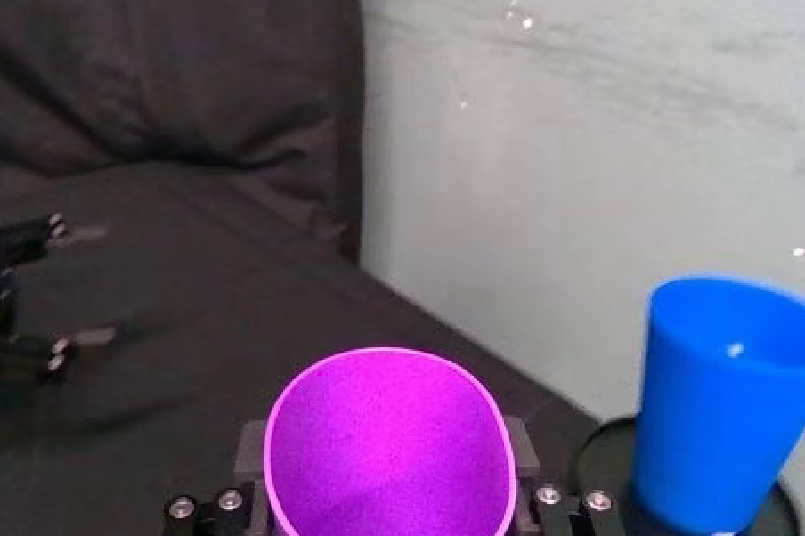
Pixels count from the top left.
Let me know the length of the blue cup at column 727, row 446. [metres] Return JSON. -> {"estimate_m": 0.096}
